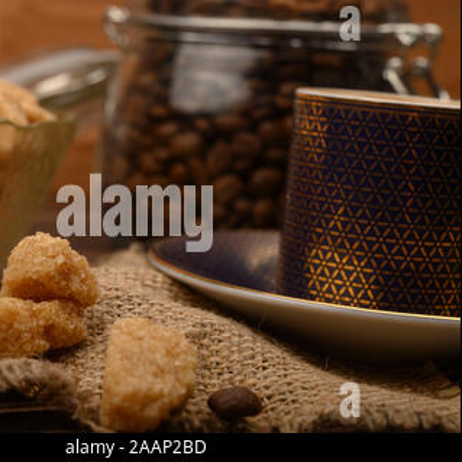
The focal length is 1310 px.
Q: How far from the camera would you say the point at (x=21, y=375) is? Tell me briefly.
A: 0.269 meters.
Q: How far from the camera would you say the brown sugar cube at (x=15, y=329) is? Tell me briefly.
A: 0.280 meters.
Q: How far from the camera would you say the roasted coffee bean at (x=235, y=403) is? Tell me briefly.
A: 0.271 meters.
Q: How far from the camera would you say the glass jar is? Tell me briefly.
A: 0.387 meters.
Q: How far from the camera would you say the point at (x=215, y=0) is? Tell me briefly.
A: 0.391 meters.
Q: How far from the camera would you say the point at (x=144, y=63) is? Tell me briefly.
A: 0.410 meters.
